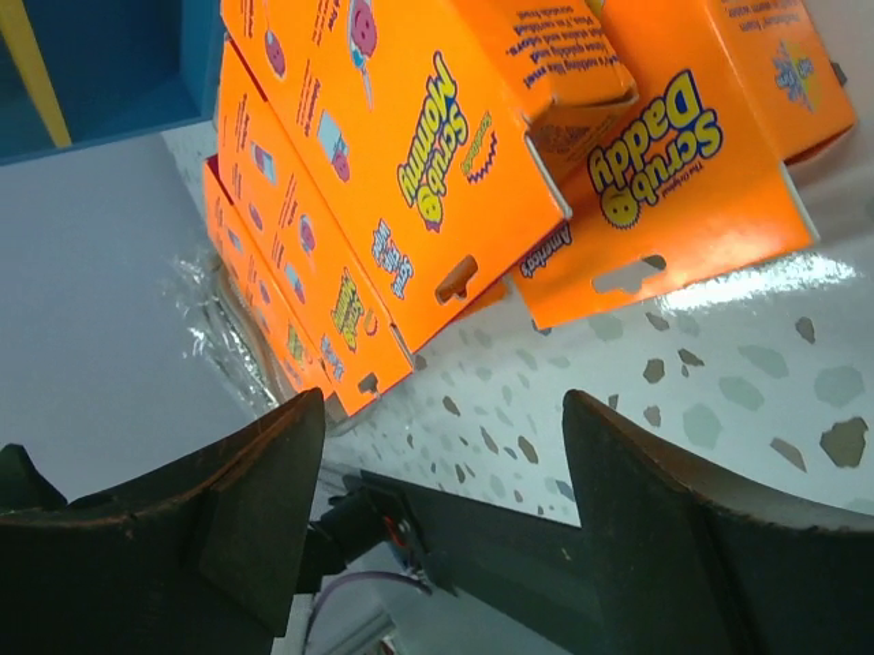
[request] Give me the fingertip distance to the orange packet located at (439, 137). No need to be exact. Tell me briefly.
[reply] 0.07 metres from the fingertips.
